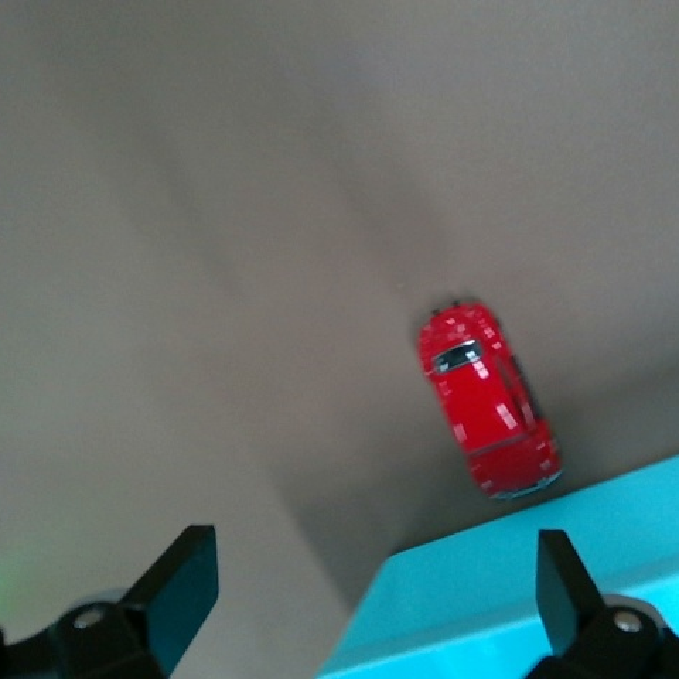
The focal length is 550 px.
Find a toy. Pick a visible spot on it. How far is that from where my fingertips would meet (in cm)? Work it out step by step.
Where the fingertips would meet: at (382, 540), depth ≈ 16.4 cm
Toy: at (488, 420), depth ≈ 24.7 cm
Ahead = object depth - fingertip depth = 24.7 - 16.4 = 8.3 cm
Right of the fingertips ≈ 4.3 cm
Down from the fingertips ≈ -2.4 cm
Total distance = √(ahead² + right² + down²) = √(8.3² + 4.3² + (-2.4)²) = 9.7 cm
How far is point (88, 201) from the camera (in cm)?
27.7
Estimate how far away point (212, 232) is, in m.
0.27
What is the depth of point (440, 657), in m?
0.19
